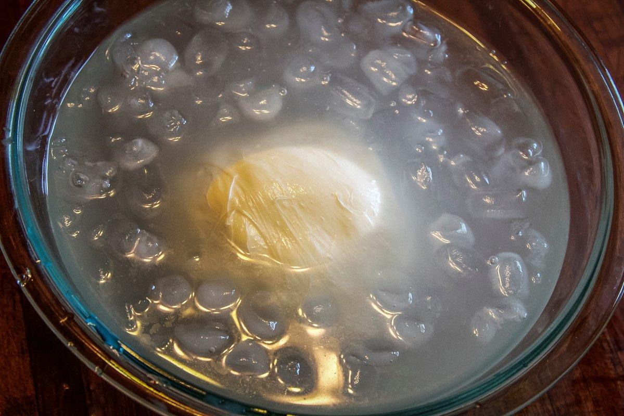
[request] What size is the ice cube at (203, 337) along its longest edge, in cm?
[reply] Roughly 2.6 centimetres at its longest.
[request] real length of the submerged cheese at (295, 205), in cm?
[reply] around 8.2 centimetres
[request] In this picture, how far from the camera is the submerged cheese at (295, 205), in cm?
[reply] 40.5 centimetres, roughly.
[request] Tell me the distance between the ice cube at (203, 337) and the submerged cheese at (295, 205). In cm, please.
[reply] Around 7.8 centimetres.
